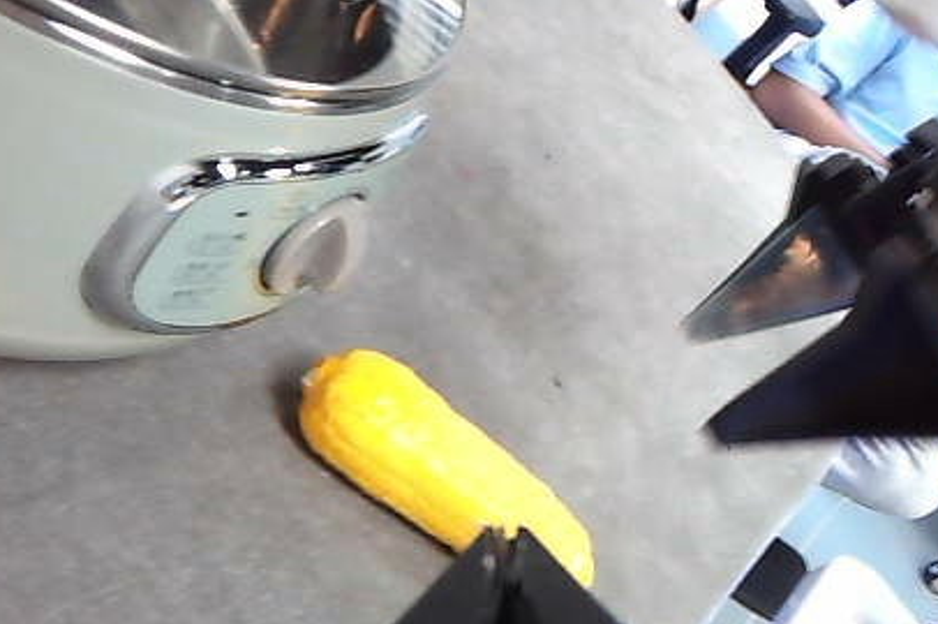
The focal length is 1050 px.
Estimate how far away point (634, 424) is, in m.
0.53
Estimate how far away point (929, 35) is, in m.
0.30
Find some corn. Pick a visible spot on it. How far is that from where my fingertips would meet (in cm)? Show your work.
Where the fingertips would meet: pixel (513, 602), depth ≈ 12.3 cm
Corn: pixel (373, 417), depth ≈ 37.2 cm
Forward = object depth - fingertip depth = 37.2 - 12.3 = 24.9 cm
Right of the fingertips ≈ -4.8 cm
Down from the fingertips ≈ -0.6 cm
Distance = √(forward² + right² + down²) = √(24.9² + (-4.8)² + (-0.6)²) = 25.4 cm
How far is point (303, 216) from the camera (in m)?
0.30
